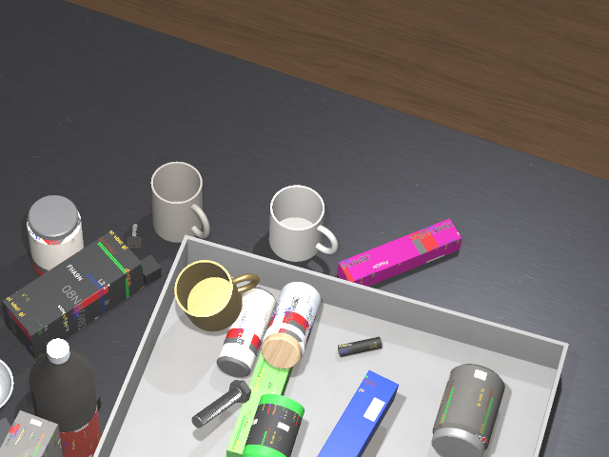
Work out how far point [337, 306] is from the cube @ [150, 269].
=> ~1.0 feet
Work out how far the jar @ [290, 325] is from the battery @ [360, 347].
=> ~0.5 feet
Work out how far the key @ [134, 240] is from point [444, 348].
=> ~1.7 feet
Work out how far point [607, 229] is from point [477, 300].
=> ~0.8 feet
